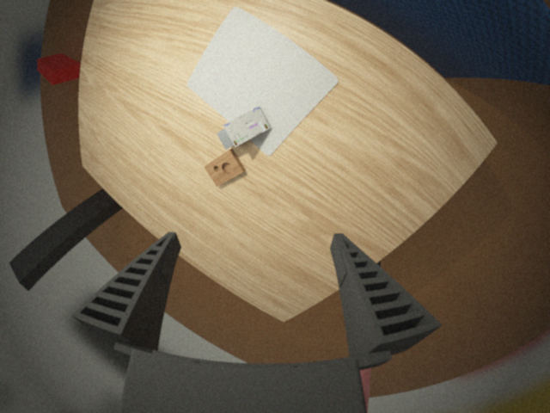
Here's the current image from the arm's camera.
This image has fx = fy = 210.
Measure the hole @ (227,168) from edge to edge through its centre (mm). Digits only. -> 31
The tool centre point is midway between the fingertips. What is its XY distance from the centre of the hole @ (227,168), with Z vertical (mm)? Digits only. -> 236
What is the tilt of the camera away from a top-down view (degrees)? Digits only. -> 38
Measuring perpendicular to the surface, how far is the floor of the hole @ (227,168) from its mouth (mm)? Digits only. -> 11
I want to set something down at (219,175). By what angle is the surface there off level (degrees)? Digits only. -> 1
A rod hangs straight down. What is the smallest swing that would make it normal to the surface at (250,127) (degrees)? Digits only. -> 34
